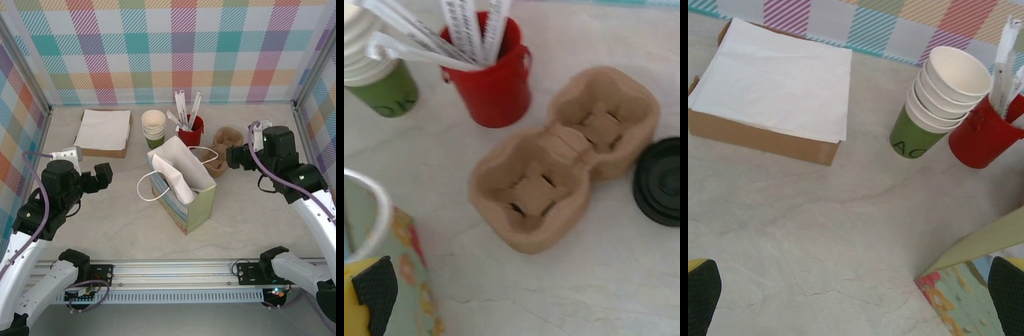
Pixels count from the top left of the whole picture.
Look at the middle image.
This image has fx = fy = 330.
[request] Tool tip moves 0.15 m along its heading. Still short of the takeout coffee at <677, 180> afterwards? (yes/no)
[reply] yes
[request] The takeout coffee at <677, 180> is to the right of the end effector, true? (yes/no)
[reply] yes
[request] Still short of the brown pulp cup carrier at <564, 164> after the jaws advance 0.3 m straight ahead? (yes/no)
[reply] no
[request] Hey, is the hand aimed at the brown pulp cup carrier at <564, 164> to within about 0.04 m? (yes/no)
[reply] no
